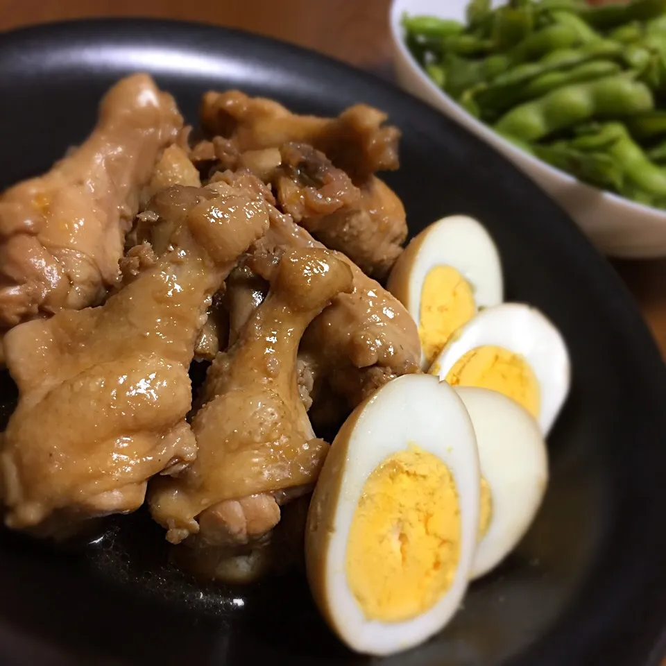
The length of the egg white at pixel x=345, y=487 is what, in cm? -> 5.5cm
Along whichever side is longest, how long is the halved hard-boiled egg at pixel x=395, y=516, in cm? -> 5.6cm
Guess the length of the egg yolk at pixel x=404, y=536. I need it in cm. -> 3.5cm
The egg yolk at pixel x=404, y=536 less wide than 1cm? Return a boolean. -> False
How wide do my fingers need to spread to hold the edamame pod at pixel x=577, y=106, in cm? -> 1.2cm
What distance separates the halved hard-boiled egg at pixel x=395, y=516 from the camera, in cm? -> 20.1cm
